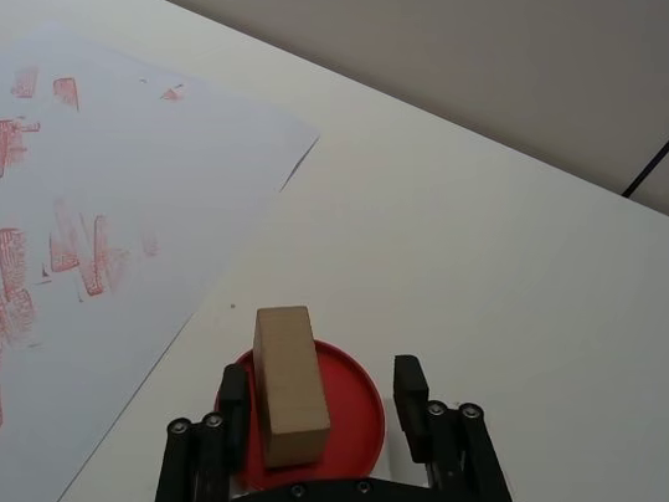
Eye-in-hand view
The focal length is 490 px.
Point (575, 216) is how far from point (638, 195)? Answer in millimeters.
89
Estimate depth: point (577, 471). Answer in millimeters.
212
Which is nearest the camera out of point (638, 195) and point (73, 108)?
point (73, 108)
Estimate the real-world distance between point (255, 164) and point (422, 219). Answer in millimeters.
100
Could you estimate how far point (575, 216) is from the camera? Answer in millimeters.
316
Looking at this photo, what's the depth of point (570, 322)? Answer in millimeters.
260
